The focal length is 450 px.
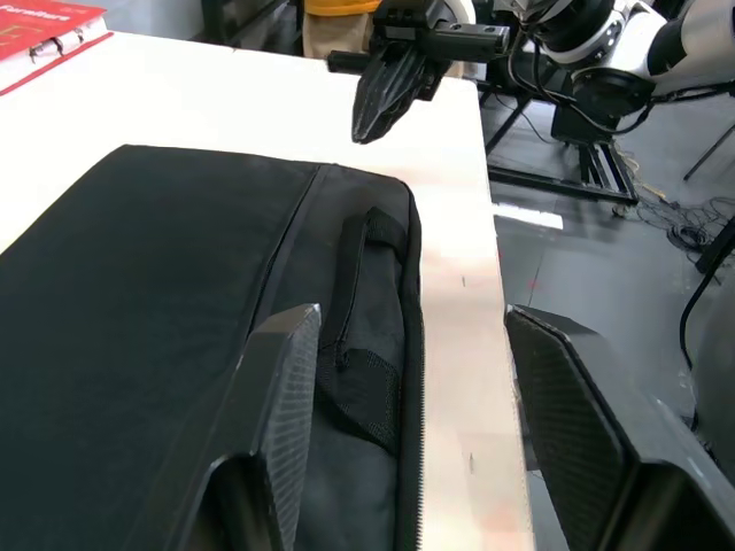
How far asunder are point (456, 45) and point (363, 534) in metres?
0.268

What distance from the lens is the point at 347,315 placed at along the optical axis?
272mm

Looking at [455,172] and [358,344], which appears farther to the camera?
[455,172]

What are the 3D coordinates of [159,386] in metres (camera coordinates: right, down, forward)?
(-0.108, 0.057, 0.231)

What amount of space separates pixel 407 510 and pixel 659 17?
0.387 m

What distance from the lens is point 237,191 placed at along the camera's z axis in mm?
366

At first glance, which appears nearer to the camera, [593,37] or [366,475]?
[366,475]

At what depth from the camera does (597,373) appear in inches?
2.65

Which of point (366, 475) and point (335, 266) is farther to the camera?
point (335, 266)

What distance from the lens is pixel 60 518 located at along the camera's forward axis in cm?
18.7

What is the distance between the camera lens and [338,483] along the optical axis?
0.206 m

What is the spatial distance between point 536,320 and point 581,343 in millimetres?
14

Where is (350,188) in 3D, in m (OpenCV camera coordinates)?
(-0.015, -0.071, 0.376)

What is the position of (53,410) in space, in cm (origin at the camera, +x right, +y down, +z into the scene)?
(-15.8, 6.8, 22.4)

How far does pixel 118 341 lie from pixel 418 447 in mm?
176

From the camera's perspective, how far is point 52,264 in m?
0.304

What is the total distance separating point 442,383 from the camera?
0.293 meters

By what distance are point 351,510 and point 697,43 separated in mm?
368

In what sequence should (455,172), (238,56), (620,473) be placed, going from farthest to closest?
(238,56) → (455,172) → (620,473)

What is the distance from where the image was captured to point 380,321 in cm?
27.4

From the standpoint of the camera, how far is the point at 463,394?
0.945 feet

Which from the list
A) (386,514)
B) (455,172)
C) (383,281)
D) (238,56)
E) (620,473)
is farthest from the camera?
(238,56)

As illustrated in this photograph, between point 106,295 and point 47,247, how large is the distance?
7.6cm
